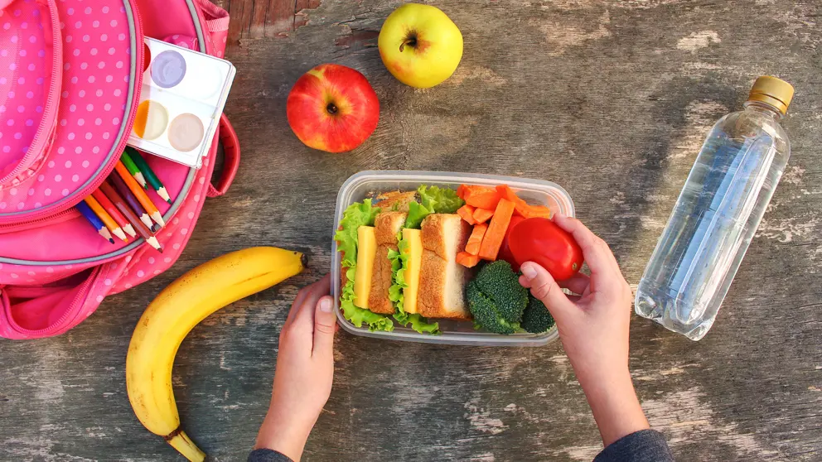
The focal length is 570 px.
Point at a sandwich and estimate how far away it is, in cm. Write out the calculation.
Pixel: (404, 261)
Edge pixels: (388, 330), (421, 186)
Apparent size = sqrt((421 - 388)**2 + (330 - 186)**2) = 148 px
Actual size ~ 10.9 cm
Distance from the camera = focal length * actual size / apparent size = 570 * 10.9 / 148 = 42.0 cm
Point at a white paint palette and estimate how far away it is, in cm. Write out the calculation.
Pixel: (180, 102)
Edge pixels: (171, 160), (188, 49)
Apparent size = sqrt((188 - 171)**2 + (160 - 49)**2) = 112 px
Actual size ~ 8.1 cm
Distance from the camera = focal length * actual size / apparent size = 570 * 8.1 / 112 = 41.2 cm
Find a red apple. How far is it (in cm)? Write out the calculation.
Pixel: (332, 108)
Edge pixels: (286, 103), (379, 114)
Apparent size = sqrt((379 - 286)**2 + (114 - 103)**2) = 94 px
Actual size ~ 7.4 cm
Distance from the camera = focal length * actual size / apparent size = 570 * 7.4 / 94 = 44.9 cm
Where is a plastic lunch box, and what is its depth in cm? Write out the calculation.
Pixel: (452, 180)
Edge pixels: (335, 217), (555, 326)
Apparent size = sqrt((555 - 335)**2 + (326 - 217)**2) = 246 px
Actual size ~ 19.9 cm
Distance from the camera = focal length * actual size / apparent size = 570 * 19.9 / 246 = 46.1 cm
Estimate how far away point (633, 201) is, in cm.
49.2
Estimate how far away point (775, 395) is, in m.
0.489
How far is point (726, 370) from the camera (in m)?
0.491
